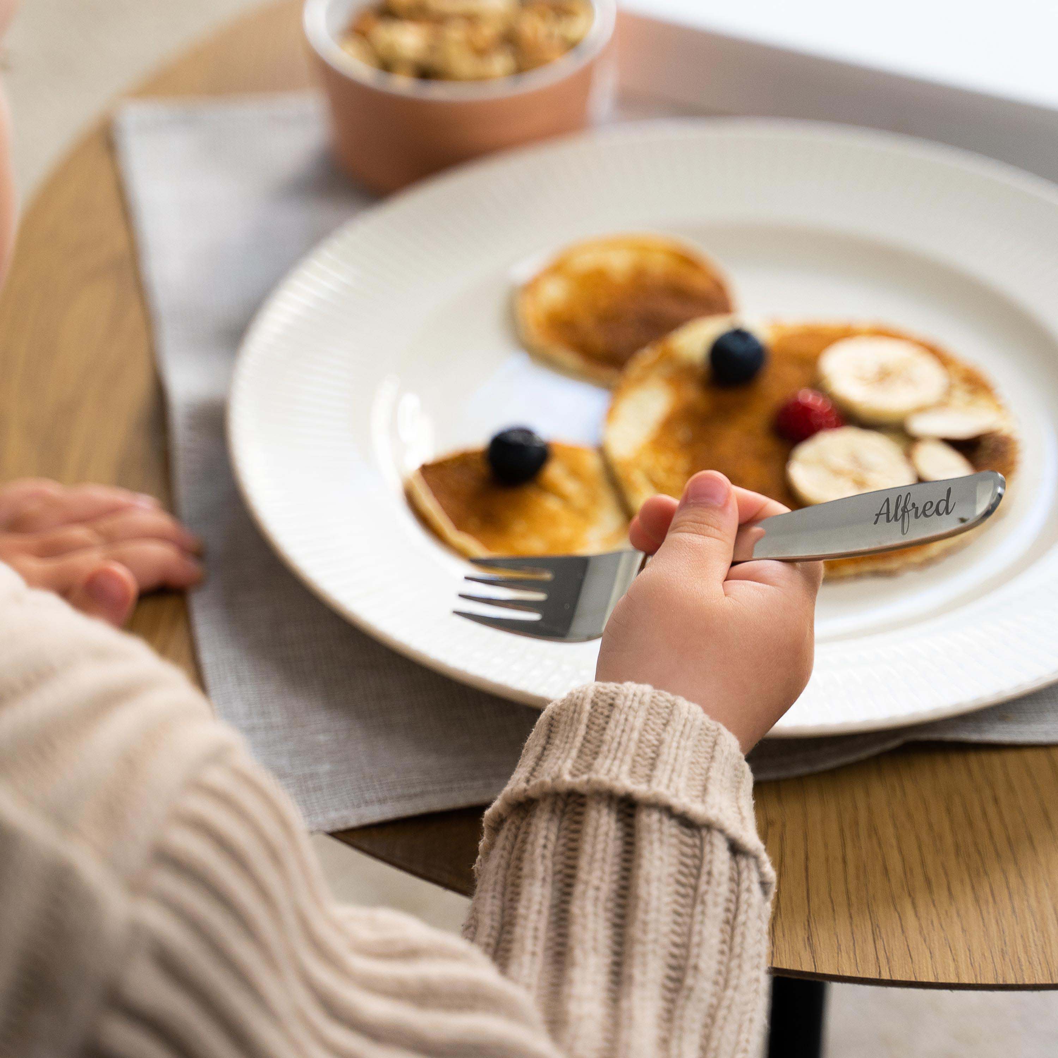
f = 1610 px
[INFO] the pancake at pixel (743, 420) z distance from camera: 486 millimetres
[INFO] the point at (539, 208) depth estimate: 539 millimetres
[INFO] the point at (1024, 728) or the banana slice at pixel (881, 378) in front: the point at (1024, 728)
[INFO] nearer the camera, the point at (809, 27) or the blueberry at pixel (517, 455): the blueberry at pixel (517, 455)
[INFO] the point at (765, 306) camera depth: 519 millimetres
[INFO] the banana slice at pixel (881, 378) / the blueberry at pixel (517, 455) distance: 114 millimetres
